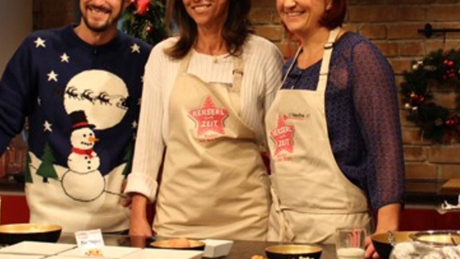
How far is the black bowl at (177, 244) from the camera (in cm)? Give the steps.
Opposite edges: (151, 242), (205, 245)
Actual size ≈ 12.3 cm
Apparent size = √((205 − 151)² + (245 − 242)²) = 54 px
Focal length ≈ 970 px
Distance from the camera = focal length × actual size / apparent size = 970 × 12.3 / 54 = 220.9 cm
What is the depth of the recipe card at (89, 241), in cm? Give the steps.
Opposite edges: (75, 242), (104, 242)
Actual size ≈ 6.1 cm
Apparent size = 104 − 75 = 29 px
Distance from the camera = focal length × actual size / apparent size = 970 × 6.1 / 29 = 204.0 cm
